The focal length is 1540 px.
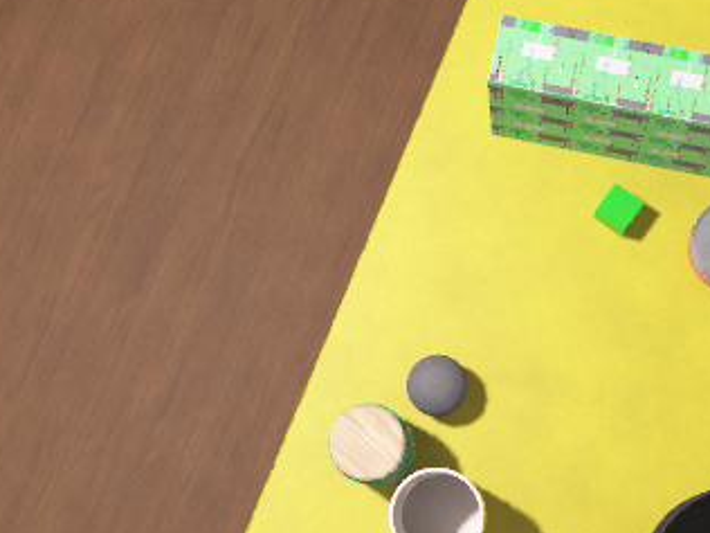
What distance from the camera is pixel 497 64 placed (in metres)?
1.28

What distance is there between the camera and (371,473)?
131.3 cm

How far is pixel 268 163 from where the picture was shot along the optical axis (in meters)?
2.34

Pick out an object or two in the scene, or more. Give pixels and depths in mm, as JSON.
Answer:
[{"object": "block", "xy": [619, 210], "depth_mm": 1397}, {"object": "box", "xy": [659, 104], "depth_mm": 1258}]

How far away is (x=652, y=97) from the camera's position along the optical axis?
1259 millimetres

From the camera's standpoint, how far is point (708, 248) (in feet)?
4.53

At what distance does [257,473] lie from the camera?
89.09 inches

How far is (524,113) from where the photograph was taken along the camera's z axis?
4.431ft

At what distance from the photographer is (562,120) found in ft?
4.41
